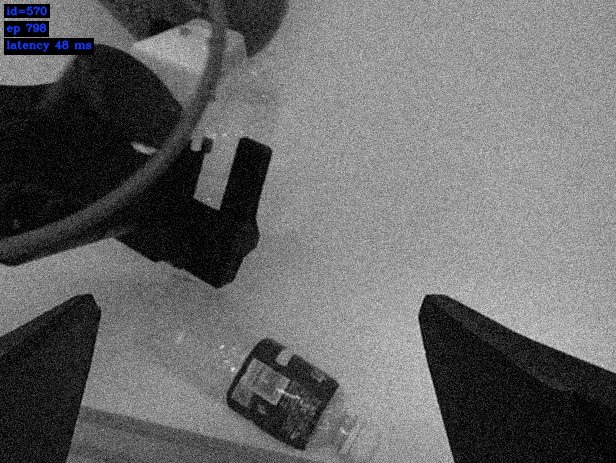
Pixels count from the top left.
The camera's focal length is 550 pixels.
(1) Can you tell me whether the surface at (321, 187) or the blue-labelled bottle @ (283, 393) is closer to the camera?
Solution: blue-labelled bottle @ (283, 393)
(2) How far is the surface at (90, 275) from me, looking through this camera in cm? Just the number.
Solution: 51.5
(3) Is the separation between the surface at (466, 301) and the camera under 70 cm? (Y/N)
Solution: Y
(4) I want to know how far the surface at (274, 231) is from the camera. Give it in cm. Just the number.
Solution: 50.1
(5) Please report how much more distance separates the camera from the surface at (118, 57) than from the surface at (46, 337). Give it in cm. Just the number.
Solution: 11.9
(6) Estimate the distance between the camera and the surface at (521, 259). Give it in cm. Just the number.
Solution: 46.1
